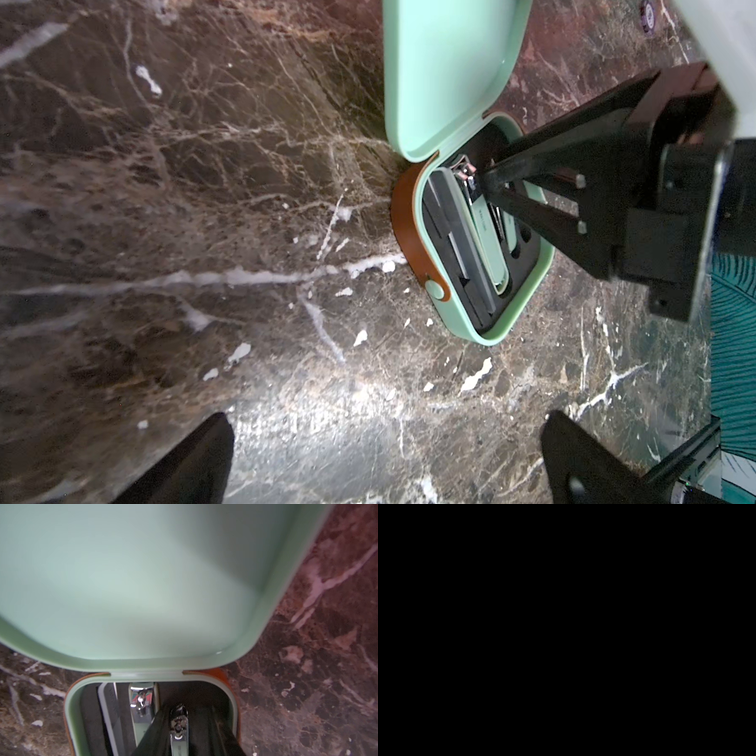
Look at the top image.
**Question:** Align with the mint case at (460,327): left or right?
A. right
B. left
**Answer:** A

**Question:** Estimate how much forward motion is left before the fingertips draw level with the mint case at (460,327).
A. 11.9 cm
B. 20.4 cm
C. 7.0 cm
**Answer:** C

